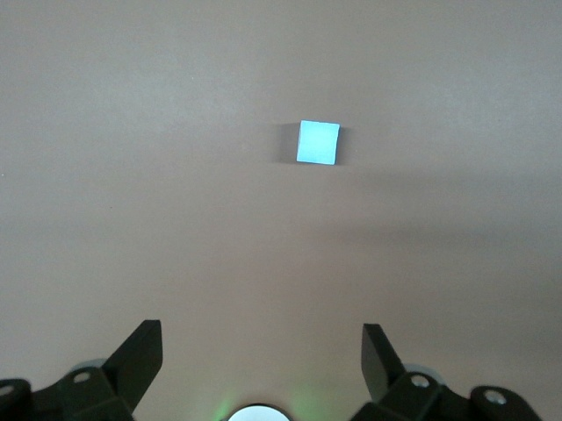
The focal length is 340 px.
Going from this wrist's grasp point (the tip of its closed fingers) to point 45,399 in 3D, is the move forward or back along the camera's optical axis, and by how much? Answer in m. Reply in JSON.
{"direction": "back", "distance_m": 0.063}

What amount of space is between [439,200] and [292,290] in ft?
1.012

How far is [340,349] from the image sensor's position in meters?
0.660

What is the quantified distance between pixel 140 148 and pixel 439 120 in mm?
510

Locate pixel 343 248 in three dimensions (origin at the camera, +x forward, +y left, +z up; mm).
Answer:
(616, -109, -62)

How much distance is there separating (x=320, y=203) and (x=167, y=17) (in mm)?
394

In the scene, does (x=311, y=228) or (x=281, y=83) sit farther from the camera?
(x=311, y=228)

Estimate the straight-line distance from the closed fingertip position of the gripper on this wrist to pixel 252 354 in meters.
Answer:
0.549

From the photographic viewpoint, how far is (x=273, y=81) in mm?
559

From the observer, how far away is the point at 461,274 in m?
0.621

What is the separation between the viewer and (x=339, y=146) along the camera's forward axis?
22.79 inches

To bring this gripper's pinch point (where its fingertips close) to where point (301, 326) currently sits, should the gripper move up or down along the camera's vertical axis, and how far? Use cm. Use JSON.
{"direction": "down", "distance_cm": 15.3}

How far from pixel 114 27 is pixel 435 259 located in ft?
2.217

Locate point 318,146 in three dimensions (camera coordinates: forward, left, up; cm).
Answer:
(52.2, -5.3, 10.5)

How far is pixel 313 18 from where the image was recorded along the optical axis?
537 mm

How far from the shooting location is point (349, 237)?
0.612 m

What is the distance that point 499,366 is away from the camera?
658 mm

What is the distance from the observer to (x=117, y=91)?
22.34 inches

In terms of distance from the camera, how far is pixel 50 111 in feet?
1.892

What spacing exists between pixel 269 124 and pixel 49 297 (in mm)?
536

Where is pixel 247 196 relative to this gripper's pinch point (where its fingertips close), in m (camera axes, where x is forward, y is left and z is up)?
(0.436, 0.054, 0.094)

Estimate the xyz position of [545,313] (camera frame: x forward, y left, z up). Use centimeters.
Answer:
(63.1, -49.0, -18.6)

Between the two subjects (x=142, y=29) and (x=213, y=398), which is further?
(x=213, y=398)

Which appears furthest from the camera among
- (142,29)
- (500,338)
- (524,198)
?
(500,338)

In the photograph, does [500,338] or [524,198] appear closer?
[524,198]

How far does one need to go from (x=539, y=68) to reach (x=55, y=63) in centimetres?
79.1

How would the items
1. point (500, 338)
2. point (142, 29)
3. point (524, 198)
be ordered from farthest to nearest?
1. point (500, 338)
2. point (524, 198)
3. point (142, 29)
